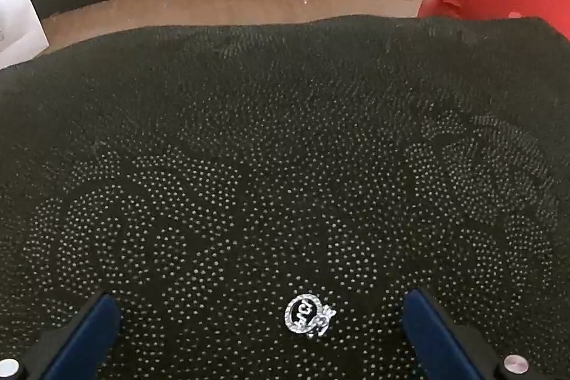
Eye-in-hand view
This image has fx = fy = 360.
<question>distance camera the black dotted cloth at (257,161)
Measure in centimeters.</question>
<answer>The camera is 14.8 centimeters from the black dotted cloth at (257,161).</answer>
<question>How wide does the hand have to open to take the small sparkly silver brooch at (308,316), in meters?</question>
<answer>About 0.016 meters, judging by the image.</answer>
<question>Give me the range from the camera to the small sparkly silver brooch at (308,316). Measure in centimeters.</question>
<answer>Depth: 11.3 centimeters.</answer>
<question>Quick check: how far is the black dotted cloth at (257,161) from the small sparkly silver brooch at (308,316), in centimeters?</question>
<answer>They're about 6.6 centimeters apart.</answer>
